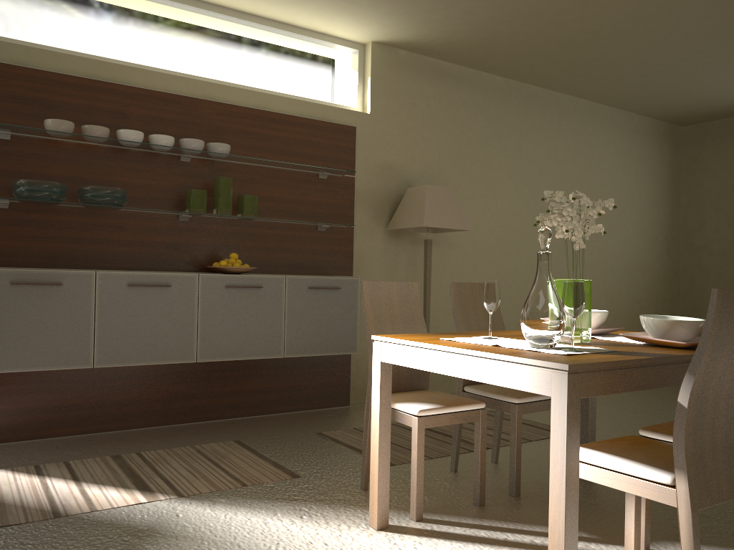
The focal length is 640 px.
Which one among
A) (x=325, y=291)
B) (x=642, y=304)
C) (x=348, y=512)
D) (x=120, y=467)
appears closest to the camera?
(x=348, y=512)

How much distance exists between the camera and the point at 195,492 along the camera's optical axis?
298 centimetres

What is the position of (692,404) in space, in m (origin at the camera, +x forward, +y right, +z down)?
(1.80, 0.92, 0.37)

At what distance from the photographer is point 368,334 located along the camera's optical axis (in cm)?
306

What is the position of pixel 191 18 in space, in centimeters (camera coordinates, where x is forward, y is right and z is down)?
(454, -125, -183)

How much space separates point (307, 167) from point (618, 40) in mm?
2740

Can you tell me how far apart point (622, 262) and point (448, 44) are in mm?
3397

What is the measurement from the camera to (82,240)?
13.1ft

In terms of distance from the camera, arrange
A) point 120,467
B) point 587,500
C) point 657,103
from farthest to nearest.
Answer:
point 657,103 → point 120,467 → point 587,500

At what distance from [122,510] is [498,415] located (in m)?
1.99

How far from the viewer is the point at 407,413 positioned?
109 inches

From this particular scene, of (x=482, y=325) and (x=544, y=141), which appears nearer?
(x=482, y=325)

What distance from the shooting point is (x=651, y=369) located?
2.04m

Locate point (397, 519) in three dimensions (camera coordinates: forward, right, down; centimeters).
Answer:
(271, 13, 104)

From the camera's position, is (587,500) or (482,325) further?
(482,325)

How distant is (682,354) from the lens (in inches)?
84.2

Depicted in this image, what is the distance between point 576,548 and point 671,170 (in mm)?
6913

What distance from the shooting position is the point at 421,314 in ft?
10.7

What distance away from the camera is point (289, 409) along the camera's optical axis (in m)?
4.80

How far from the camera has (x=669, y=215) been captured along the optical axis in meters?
7.67

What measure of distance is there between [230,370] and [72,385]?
1.04m

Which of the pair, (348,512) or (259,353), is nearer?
(348,512)

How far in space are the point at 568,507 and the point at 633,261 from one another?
604 centimetres
